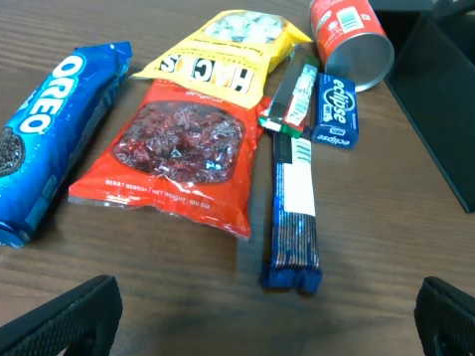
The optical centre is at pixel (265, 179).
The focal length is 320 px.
Measured from the camera, what are the coordinates of the blue Eclipse gum pack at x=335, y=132 along x right, y down, z forward? Please use inches.
(2.4, -1.6, 11.0)

Give the coordinates of the yellow packet relative to where the fingertips meet when the gripper is closed, in inches, camera axes x right, y down, z forward.
(-1.5, -5.3, 7.2)

